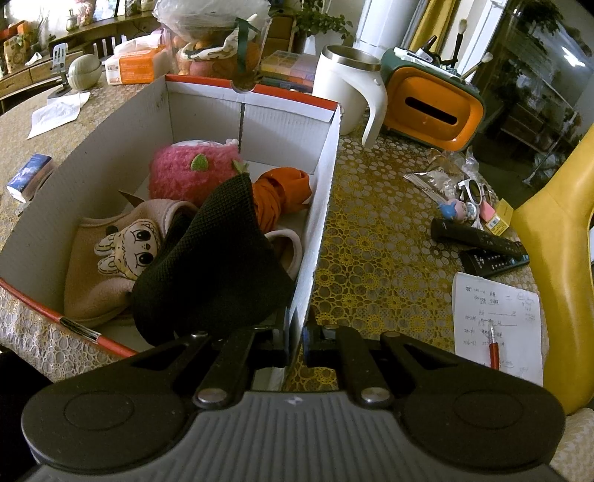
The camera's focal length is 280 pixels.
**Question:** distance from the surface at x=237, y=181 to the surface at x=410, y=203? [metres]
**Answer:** 0.270

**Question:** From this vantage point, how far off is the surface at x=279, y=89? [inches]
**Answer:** 9.9

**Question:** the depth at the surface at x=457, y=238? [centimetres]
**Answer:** 29.8

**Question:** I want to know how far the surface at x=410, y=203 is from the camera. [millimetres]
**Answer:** 350

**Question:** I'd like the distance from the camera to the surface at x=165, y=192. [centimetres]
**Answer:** 20.9

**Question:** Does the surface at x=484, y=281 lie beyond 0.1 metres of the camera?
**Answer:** Yep

